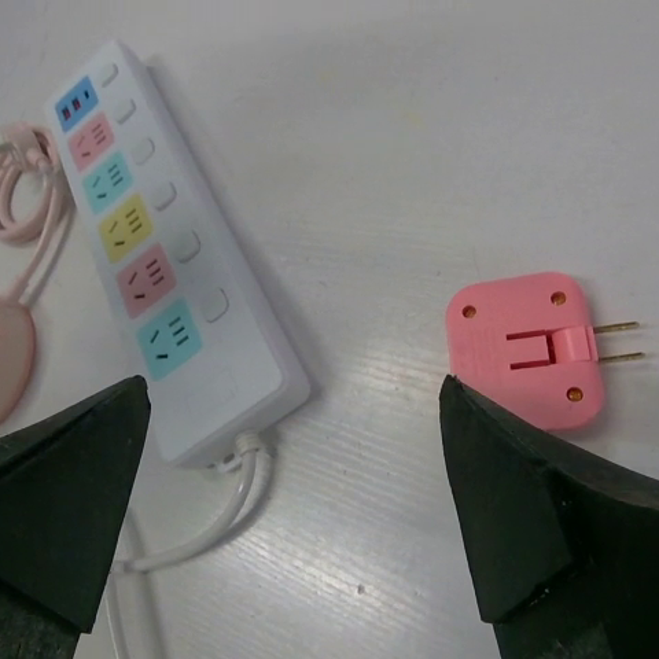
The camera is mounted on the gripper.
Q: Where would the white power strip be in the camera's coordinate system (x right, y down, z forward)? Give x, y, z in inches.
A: (-2.2, 0.0, 10.8)
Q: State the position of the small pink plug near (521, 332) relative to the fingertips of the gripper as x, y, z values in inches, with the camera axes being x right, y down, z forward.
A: (3.6, -0.6, 2.8)
